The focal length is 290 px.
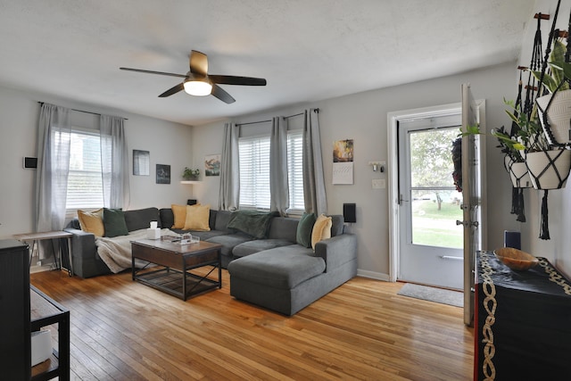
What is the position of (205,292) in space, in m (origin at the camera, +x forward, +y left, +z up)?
(3.39, 0.95, -1.21)

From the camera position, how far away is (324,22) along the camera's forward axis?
2314mm

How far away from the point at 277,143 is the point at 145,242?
8.06ft

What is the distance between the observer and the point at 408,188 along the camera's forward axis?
382 centimetres

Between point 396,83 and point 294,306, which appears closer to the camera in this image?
point 294,306

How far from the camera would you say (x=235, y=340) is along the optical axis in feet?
7.67

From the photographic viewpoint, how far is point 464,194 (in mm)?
2482

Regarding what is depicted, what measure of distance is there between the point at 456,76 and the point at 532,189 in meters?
1.66

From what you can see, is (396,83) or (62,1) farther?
(396,83)

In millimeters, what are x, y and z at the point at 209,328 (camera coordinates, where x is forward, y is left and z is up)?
(2525, 674, -1221)

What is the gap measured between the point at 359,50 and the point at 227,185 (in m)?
3.43

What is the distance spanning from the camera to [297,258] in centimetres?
317

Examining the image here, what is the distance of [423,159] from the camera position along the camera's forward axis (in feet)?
12.1

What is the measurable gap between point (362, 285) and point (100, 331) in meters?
2.84

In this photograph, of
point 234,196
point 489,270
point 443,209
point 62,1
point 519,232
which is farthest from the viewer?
point 234,196

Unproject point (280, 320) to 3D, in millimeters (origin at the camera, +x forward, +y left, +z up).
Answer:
(2695, 46, -1228)

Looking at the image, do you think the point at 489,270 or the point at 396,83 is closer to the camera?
the point at 489,270

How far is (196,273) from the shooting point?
4.16 meters

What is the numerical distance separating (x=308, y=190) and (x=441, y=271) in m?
2.05

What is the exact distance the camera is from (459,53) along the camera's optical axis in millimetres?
2824

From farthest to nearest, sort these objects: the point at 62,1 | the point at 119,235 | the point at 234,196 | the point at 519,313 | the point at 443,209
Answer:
the point at 234,196
the point at 119,235
the point at 443,209
the point at 62,1
the point at 519,313

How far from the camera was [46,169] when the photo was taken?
413 cm

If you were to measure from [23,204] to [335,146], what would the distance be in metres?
4.52
